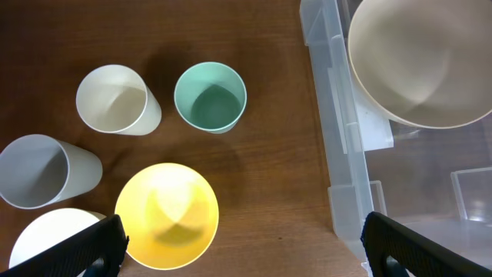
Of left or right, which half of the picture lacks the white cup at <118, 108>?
right

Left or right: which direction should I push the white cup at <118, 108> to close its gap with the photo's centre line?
right

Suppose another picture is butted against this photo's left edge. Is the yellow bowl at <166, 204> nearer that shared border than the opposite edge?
yes

